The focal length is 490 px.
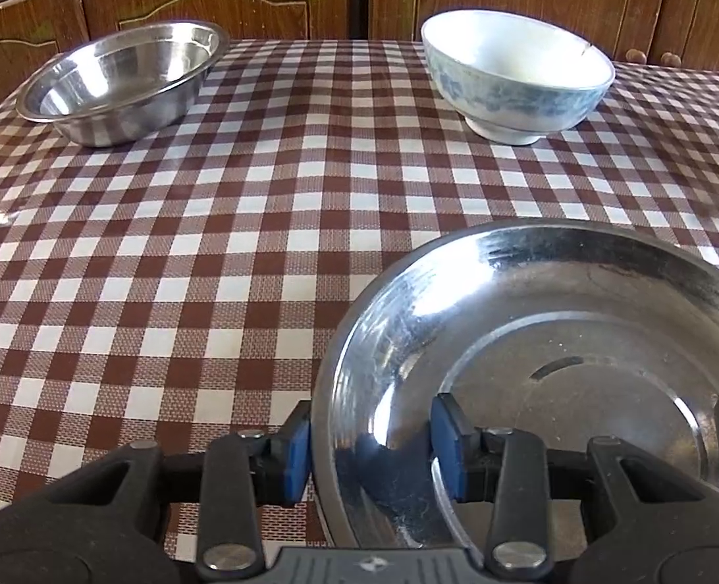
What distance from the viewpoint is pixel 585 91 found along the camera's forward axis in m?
0.235

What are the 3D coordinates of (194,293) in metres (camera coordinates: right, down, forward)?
(-0.076, 0.001, 0.217)

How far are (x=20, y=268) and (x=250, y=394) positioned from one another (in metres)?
0.163

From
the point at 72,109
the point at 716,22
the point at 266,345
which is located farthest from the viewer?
the point at 716,22

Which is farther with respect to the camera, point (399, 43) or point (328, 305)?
point (399, 43)

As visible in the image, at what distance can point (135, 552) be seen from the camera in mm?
58

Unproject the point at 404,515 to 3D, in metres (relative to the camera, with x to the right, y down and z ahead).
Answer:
(0.013, 0.068, 0.137)

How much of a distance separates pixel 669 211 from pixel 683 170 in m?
0.068

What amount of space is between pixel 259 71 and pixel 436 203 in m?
0.216

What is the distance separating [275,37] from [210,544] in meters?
0.619

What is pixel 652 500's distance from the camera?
7.2cm

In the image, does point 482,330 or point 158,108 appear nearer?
point 482,330

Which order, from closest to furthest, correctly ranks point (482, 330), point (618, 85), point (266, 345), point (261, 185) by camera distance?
point (482, 330), point (266, 345), point (261, 185), point (618, 85)

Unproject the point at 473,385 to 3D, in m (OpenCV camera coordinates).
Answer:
(0.040, 0.033, 0.166)

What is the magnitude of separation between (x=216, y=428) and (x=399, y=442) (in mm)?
71

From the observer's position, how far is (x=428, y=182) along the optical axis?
27.4cm

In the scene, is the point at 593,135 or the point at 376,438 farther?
the point at 593,135

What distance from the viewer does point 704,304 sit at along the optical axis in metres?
0.172

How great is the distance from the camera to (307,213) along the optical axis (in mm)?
251

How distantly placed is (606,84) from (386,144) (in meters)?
0.143

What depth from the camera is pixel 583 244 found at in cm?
19.0

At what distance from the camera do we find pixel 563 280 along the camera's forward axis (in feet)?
0.624

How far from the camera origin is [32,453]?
0.526 ft
